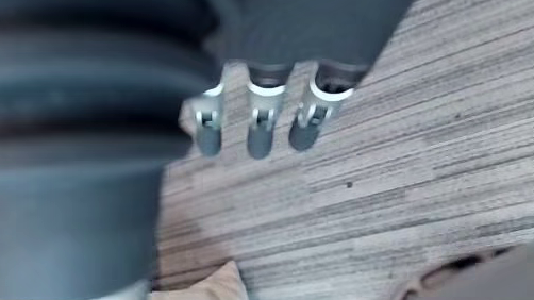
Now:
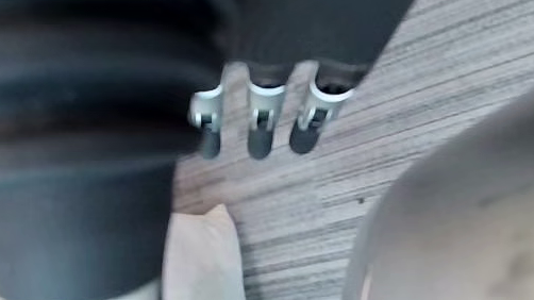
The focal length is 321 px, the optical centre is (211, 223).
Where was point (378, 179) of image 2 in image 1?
[365, 162]
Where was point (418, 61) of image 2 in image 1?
[407, 40]
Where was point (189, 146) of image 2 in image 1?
on the gripper
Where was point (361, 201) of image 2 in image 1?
[349, 185]
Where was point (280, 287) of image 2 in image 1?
[270, 271]
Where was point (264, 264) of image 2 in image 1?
[255, 249]
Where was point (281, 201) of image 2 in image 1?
[271, 187]
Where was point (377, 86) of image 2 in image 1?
hidden
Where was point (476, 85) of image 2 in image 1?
[464, 63]
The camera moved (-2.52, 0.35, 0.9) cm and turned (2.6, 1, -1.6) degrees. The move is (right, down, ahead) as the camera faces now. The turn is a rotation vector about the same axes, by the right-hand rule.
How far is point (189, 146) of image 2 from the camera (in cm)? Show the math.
Match in image 1: it moves with the camera, so can't triangulate
Estimated depth ≈ 6.8 cm
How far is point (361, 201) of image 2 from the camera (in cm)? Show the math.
Match in image 1: (349, 185)
Lens distortion: small
With the camera's turn undone = (349, 185) rotated by (-2.6, -1, 1.6) degrees = (343, 204)
Parallax in x = 343 − 361 = -18 px
Pixels from centre = 343 − 211 = 132 px
Depth = (focal length × move right − pixels from centre × move ahead) ÷ parallax = (321 × (-2.52) − 132 × 0.9) ÷ (-18) = (-808.92 − 118.8) ÷ (-18) = -927.72 ÷ (-18) = 51.5 cm
